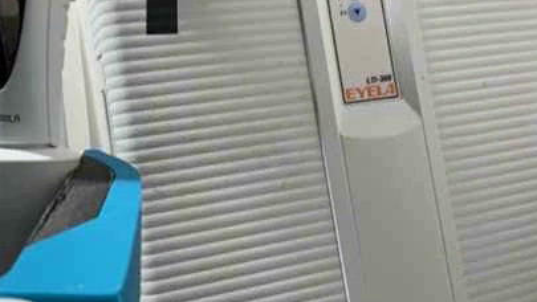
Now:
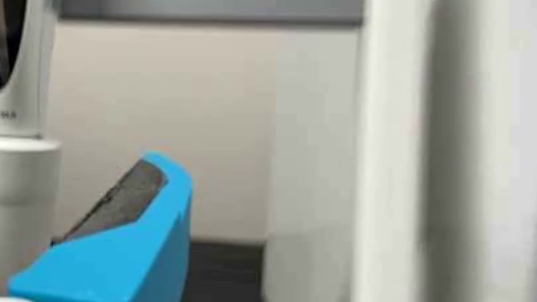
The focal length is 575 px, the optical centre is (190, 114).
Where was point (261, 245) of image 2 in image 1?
out of view
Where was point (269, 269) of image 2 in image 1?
out of view
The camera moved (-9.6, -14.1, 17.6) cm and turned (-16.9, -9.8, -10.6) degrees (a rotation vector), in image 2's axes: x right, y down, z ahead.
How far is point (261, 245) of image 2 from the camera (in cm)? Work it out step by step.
In image 1: out of view, so can't triangulate
Estimated depth ≈ 75.9 cm
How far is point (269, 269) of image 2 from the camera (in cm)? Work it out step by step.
In image 1: out of view, so can't triangulate
Estimated depth ≈ 55.1 cm
